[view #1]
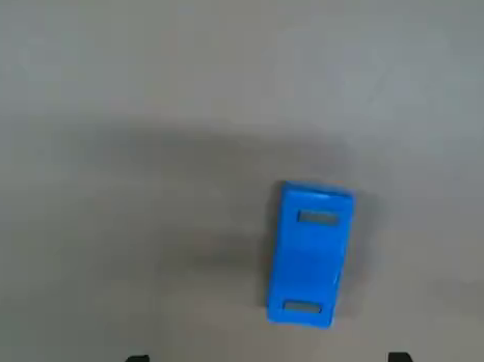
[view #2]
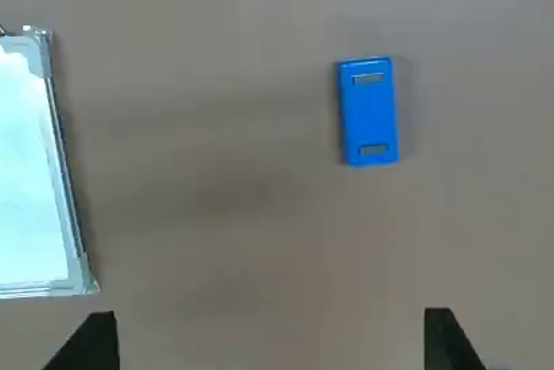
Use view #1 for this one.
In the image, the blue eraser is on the right.
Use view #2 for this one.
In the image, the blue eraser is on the right.
